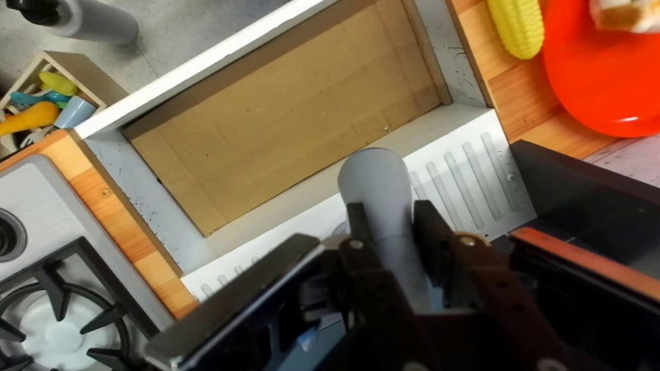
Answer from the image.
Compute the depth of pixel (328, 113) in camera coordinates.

About 0.413 meters

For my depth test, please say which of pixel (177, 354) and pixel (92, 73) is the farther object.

Pixel (92, 73)

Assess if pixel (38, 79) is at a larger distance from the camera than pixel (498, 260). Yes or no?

Yes

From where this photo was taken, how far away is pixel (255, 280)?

About 0.106 meters

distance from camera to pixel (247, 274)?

About 0.109 meters

